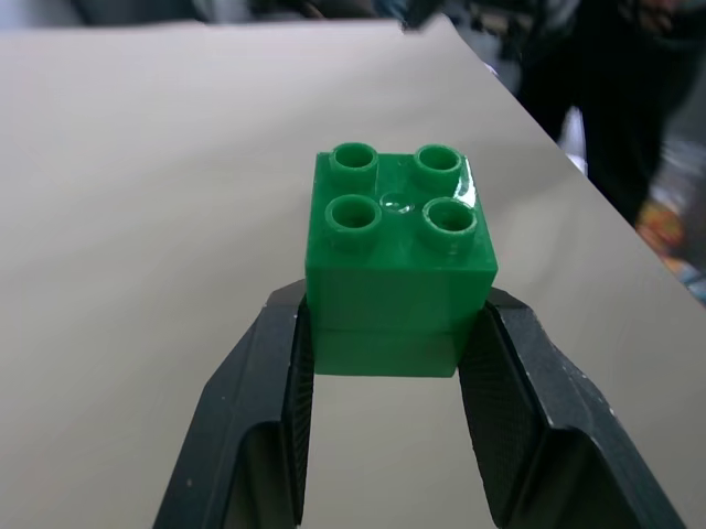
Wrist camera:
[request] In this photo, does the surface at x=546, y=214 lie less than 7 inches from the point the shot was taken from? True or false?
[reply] false
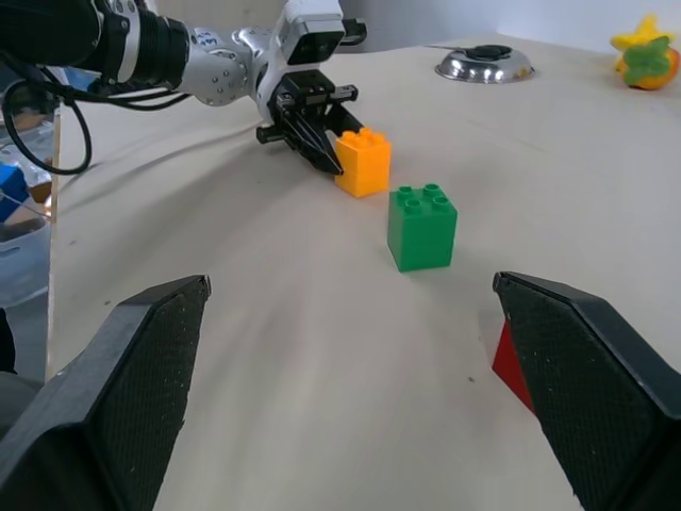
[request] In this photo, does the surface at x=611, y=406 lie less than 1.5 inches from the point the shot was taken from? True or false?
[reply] false
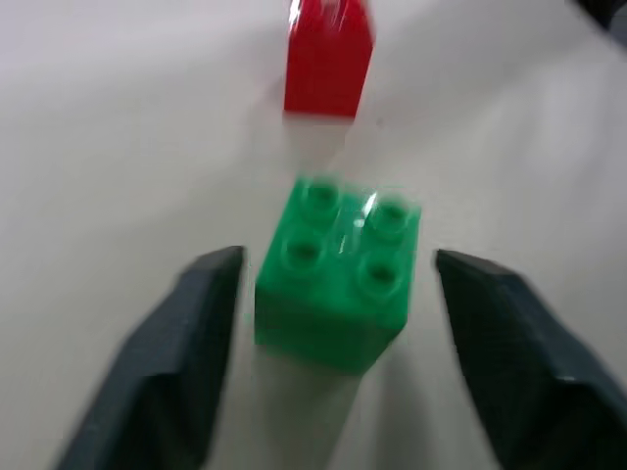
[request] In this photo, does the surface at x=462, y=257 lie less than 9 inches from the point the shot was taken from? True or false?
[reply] true
